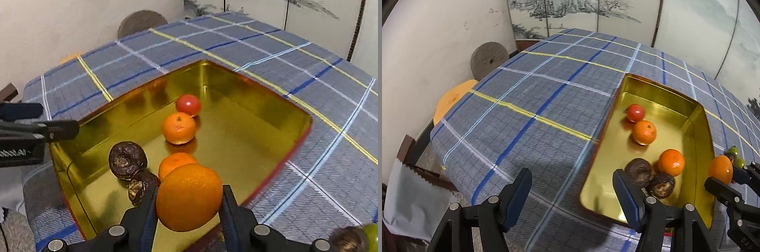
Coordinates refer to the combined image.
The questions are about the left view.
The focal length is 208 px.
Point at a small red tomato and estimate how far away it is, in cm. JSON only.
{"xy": [188, 105], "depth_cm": 25.0}
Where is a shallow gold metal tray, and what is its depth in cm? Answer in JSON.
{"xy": [274, 108], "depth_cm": 23.4}
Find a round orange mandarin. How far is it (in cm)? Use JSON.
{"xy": [189, 197], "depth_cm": 9.5}
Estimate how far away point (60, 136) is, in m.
0.15
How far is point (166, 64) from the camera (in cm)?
37.9
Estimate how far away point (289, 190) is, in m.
0.19
